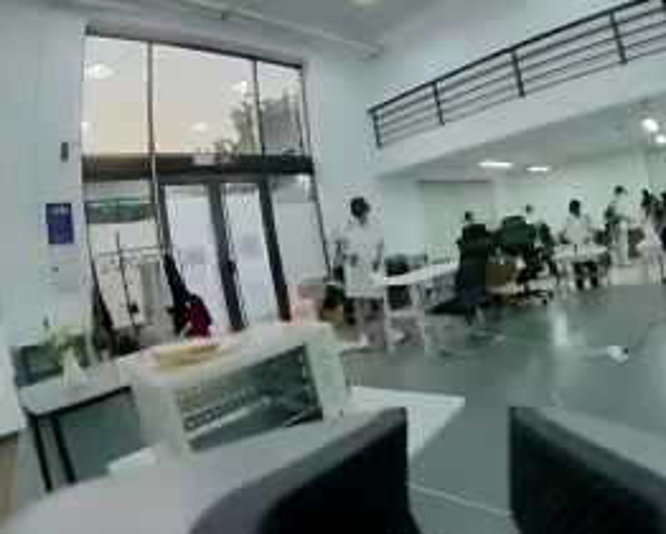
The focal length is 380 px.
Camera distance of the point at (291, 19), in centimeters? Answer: about 543 centimeters
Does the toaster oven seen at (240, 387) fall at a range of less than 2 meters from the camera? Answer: yes
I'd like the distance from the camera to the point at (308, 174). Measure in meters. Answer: about 6.33 meters
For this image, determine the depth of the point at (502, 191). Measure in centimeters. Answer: about 644 centimeters
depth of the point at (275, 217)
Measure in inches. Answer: about 237 inches
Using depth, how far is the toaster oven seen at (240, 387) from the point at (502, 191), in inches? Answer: about 258 inches
